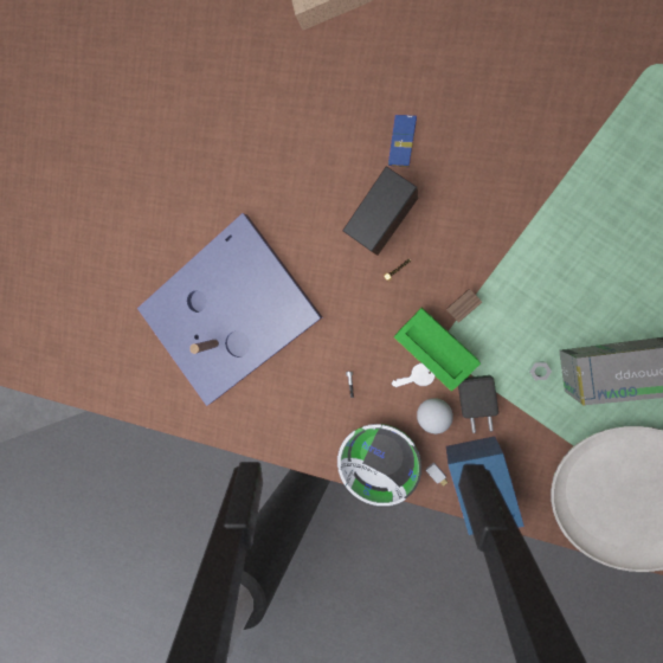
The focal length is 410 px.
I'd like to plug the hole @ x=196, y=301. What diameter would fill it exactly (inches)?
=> 1
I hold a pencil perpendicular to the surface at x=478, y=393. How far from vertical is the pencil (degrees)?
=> 0
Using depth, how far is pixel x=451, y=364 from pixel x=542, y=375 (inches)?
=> 4
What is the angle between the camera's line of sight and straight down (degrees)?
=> 14
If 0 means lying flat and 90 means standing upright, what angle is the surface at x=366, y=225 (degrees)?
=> 0
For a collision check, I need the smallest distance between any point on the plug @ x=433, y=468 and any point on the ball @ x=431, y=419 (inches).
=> 2
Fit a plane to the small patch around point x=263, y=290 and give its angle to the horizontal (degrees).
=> 0
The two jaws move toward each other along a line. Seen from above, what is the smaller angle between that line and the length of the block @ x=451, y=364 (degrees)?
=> 42
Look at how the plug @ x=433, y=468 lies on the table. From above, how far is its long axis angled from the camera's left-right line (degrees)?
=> 47
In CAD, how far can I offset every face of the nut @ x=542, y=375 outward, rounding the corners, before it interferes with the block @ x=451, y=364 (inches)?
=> 2
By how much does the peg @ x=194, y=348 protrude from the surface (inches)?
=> 2
